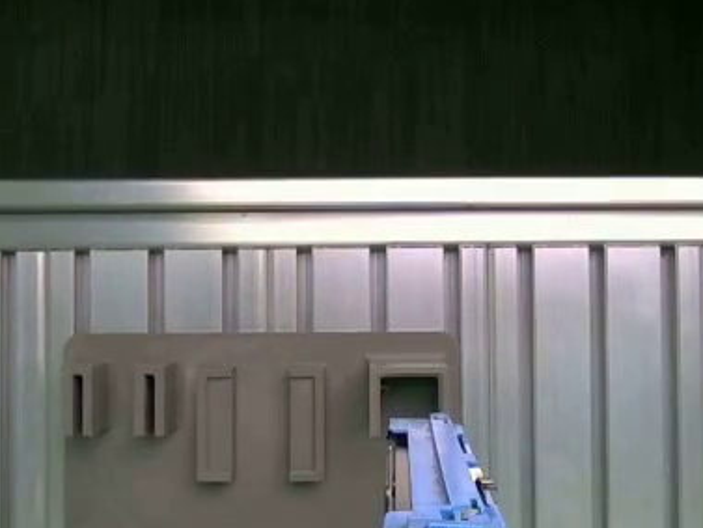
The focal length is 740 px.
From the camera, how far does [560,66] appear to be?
47.35 inches

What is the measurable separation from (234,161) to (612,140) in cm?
62.3

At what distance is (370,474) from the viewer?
15.21 inches

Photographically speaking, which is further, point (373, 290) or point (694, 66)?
point (694, 66)

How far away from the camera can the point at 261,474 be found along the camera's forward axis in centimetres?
38.6

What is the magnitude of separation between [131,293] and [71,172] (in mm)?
906

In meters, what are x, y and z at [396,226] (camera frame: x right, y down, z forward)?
(0.025, -0.020, 0.398)

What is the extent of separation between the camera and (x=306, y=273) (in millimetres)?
399

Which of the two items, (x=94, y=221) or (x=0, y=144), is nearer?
(x=94, y=221)

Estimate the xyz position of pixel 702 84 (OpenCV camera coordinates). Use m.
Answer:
(0.588, -0.300, 1.196)

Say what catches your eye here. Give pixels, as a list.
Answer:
- disk (435,474)

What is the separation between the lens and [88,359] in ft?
1.27

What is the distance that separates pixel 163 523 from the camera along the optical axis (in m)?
0.39

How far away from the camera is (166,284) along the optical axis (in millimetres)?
401

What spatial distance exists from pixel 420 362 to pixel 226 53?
969 mm

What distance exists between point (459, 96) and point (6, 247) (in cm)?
91.8

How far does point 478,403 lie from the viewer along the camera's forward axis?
1.293 feet
